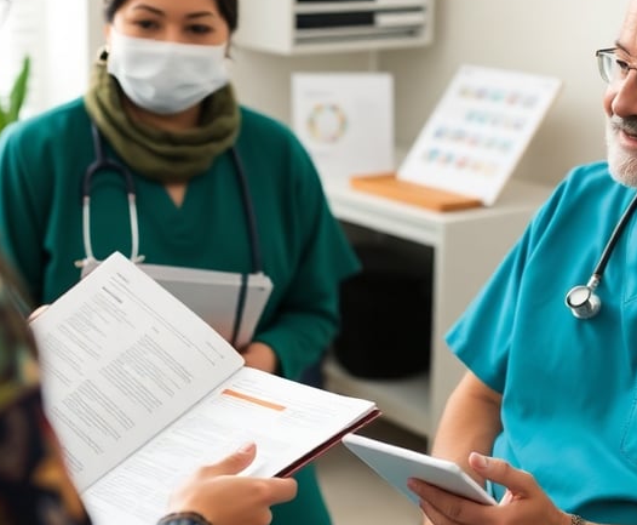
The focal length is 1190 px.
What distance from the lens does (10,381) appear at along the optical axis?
71cm

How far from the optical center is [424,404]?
3.08 m

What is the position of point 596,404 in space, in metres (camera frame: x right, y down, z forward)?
(0.36, 0.18, 1.57)

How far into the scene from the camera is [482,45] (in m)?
3.27

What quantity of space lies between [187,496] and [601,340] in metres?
0.73

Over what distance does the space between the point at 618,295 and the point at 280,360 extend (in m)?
0.58

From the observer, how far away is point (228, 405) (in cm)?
149

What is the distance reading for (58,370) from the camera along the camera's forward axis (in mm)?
1496

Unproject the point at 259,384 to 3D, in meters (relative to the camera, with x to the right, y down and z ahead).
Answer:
(-0.08, 0.16, 1.53)

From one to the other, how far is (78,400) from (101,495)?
14cm

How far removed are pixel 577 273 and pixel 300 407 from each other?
466mm

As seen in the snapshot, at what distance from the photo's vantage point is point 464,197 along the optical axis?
2.87 metres

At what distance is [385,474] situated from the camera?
57.9 inches

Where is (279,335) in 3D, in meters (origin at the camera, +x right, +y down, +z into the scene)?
(-0.06, 0.12, 1.97)

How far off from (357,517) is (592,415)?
1.45 m

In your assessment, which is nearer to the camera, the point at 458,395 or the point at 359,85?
the point at 458,395

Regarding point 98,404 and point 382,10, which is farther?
point 382,10

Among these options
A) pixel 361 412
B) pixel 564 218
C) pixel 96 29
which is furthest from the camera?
pixel 96 29

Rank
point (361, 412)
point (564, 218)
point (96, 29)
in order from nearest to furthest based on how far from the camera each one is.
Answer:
1. point (361, 412)
2. point (564, 218)
3. point (96, 29)

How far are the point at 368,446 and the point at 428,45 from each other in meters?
2.24

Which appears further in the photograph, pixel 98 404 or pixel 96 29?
pixel 96 29

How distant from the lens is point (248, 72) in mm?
3347

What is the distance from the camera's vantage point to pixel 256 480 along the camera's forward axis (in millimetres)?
1115
